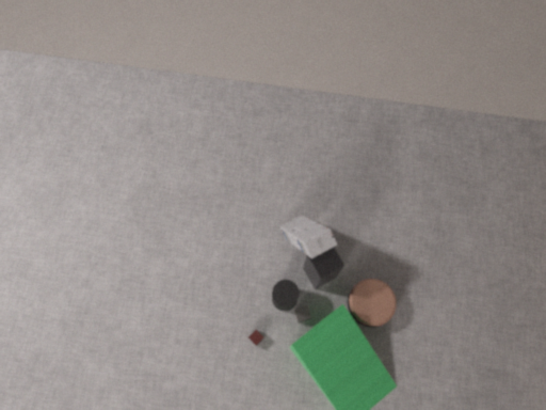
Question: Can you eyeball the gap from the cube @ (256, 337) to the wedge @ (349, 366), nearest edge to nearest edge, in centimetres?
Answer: 4.9

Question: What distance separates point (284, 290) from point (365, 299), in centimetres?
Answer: 15.0

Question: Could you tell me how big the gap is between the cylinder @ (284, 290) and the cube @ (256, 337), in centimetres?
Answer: 5.4

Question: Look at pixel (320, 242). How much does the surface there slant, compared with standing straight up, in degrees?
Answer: 62

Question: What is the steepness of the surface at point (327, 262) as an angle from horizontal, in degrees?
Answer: 0

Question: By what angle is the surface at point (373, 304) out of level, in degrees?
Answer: 0

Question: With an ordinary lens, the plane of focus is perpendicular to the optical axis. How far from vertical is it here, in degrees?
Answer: 71

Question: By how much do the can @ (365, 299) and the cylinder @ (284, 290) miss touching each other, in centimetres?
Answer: 9.3

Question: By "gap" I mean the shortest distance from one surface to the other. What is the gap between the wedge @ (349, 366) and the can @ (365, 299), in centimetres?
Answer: 1.3

